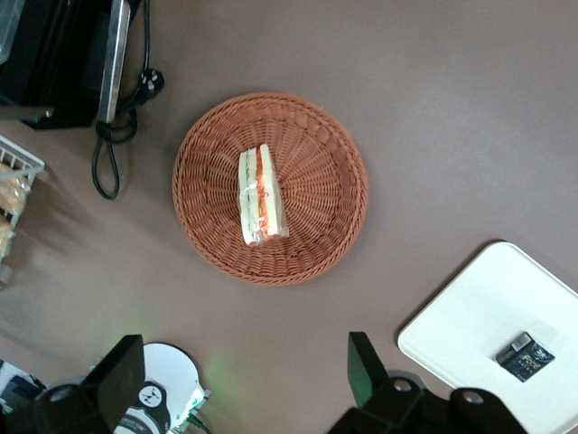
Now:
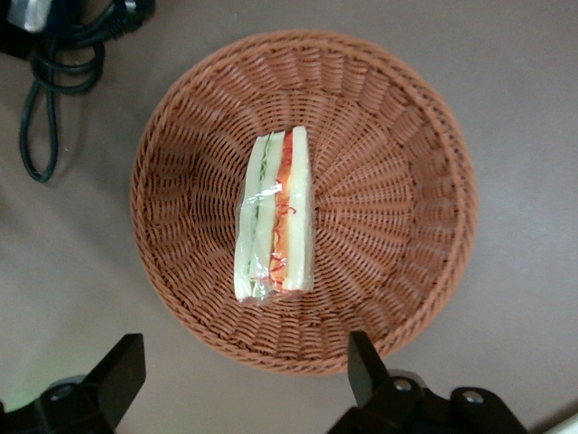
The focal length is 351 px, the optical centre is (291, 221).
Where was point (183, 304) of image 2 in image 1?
[215, 256]
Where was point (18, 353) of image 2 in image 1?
[114, 310]
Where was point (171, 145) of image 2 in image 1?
[191, 166]
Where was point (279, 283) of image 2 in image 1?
[265, 232]
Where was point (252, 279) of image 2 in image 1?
[252, 233]
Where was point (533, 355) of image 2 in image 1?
[423, 251]
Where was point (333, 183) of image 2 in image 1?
[289, 173]
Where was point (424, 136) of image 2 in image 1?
[332, 139]
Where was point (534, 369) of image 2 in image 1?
[425, 259]
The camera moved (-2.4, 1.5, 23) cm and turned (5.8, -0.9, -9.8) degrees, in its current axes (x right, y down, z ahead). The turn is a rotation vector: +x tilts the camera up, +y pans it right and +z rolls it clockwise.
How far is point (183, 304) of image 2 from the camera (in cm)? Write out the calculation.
In image 1: (215, 256)
Lens distortion: small
Without the rotation = (215, 256) rotated by (-5.8, 0.9, 9.8) degrees = (212, 279)
Parallax in x = 212 - 183 = 29 px
Pixels from centre = 212 - 291 = -79 px
Depth = (focal length * move right - pixels from centre * move ahead) / parallax = (351 * (-2.4) - (-79) * 23) / 29 = (-842.4 - (-1817)) / 29 = 974.6 / 29 = 33.6 cm
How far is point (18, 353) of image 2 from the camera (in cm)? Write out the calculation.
In image 1: (114, 310)
Lens distortion: small
Without the rotation = (114, 310) rotated by (-5.8, 0.9, 9.8) degrees = (100, 316)
Parallax in x = 100 - 18 = 82 px
Pixels from centre = 100 - 291 = -191 px
Depth = (focal length * move right - pixels from centre * move ahead) / parallax = (351 * (-2.4) - (-191) * 23) / 82 = (-842.4 - (-4393)) / 82 = 3550.6 / 82 = 43.3 cm
